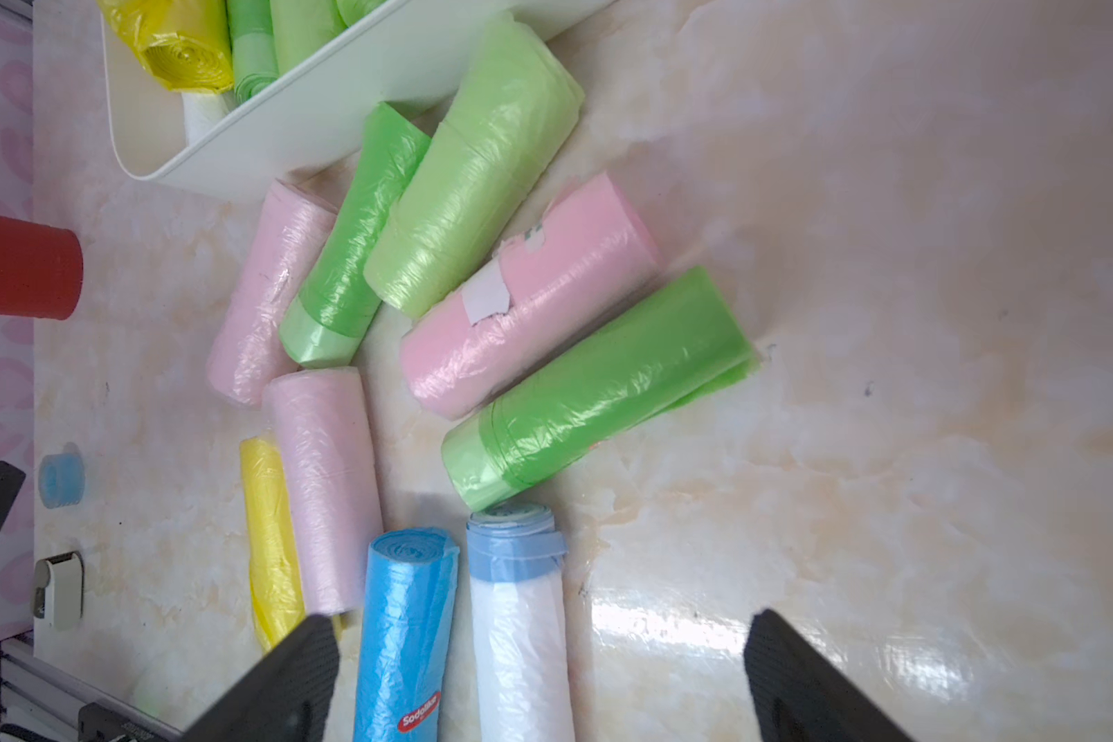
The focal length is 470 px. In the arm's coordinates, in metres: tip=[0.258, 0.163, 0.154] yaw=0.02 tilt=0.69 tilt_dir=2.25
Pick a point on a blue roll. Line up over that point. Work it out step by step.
Blue roll: pixel (410, 556)
Going straight down, the gripper lands at: (669, 507)
Offset right in the picture ≈ -0.133 m
Offset up in the picture ≈ -0.033 m
Picture right, in the arm's axes = (cos(yaw), sin(yaw)) = (cos(0.02), sin(0.02)) = (1.000, 0.020)
Picture up, in the arm's axes = (-sin(yaw), cos(yaw)) = (-0.020, 1.000)
Move = offset right × picture right + offset up × picture up = -0.133 × (1.000, 0.020) + (-0.033) × (-0.020, 1.000) = (-0.132, -0.036) m
Target = tip + move = (0.258, 0.163) + (-0.132, -0.036) = (0.126, 0.127) m
Length of the move = √((-0.132)² + (-0.036)²) = 0.137 m
Already lined up (within 0.02 m)? 0.137 ≥ 0.02, so no
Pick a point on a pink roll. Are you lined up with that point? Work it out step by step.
Pink roll: pixel (563, 274)
Going straight down, the gripper lands at: (669, 507)
Offset right in the picture ≈ -0.034 m
Offset up in the picture ≈ 0.097 m
Picture right, in the arm's axes = (cos(yaw), sin(yaw)) = (cos(0.02), sin(0.02)) = (1.000, 0.020)
Picture up, in the arm's axes = (-sin(yaw), cos(yaw)) = (-0.020, 1.000)
Move = offset right × picture right + offset up × picture up = -0.034 × (1.000, 0.020) + 0.097 × (-0.020, 1.000) = (-0.036, 0.096) m
Target = tip + move = (0.258, 0.163) + (-0.036, 0.096) = (0.222, 0.259) m
Length of the move = √((-0.036)² + 0.096²) = 0.103 m
Lined up (within 0.02 m)? 0.103 ≥ 0.02, so no
